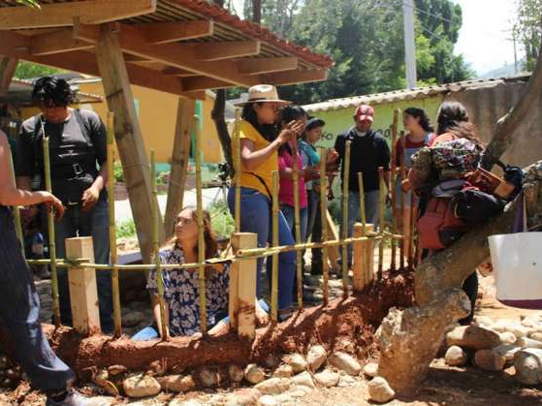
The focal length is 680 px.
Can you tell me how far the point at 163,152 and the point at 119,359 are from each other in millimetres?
18962

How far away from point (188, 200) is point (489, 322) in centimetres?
1174

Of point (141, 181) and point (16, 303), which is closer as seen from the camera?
point (16, 303)

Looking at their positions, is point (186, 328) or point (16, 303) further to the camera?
point (186, 328)

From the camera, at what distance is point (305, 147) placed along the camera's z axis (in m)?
6.21

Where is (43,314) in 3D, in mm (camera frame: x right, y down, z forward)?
(-1734, 849, 5096)

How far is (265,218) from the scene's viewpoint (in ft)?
13.7

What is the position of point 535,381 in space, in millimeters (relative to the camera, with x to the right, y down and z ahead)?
(1390, 938, 3640)

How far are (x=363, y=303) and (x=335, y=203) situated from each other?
277 inches

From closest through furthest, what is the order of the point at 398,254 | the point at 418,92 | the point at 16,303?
the point at 16,303, the point at 398,254, the point at 418,92

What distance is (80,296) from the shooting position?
3.47 m

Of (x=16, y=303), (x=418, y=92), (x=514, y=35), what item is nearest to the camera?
(x=16, y=303)

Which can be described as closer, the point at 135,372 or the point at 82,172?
the point at 135,372

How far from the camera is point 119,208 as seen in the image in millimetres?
14859

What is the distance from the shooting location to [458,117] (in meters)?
4.22

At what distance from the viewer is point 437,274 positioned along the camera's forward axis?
365cm

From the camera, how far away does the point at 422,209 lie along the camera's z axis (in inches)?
173

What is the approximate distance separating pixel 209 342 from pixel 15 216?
1.26 meters

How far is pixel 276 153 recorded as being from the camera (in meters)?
4.23

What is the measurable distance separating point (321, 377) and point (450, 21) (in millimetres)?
41571

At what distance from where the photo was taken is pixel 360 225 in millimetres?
4403

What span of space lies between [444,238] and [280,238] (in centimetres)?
100

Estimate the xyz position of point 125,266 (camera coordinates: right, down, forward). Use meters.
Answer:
(-0.75, 0.33, 3.47)
